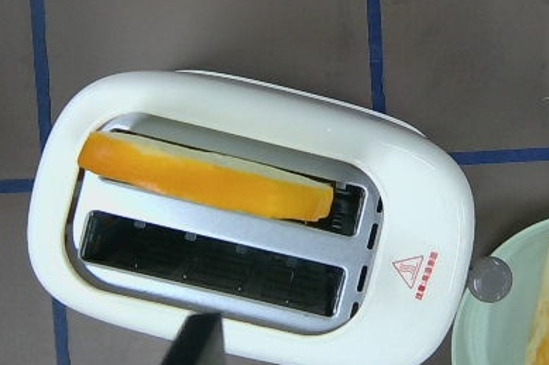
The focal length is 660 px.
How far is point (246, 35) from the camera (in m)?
0.48
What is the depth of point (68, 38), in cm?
47.9
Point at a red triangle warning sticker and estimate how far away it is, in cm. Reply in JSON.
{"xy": [409, 268], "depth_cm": 32.8}
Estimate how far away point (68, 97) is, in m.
0.48
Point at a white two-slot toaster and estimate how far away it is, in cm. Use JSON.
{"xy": [349, 293], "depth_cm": 33.2}
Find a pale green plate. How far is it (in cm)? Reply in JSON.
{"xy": [490, 333], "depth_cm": 49.9}
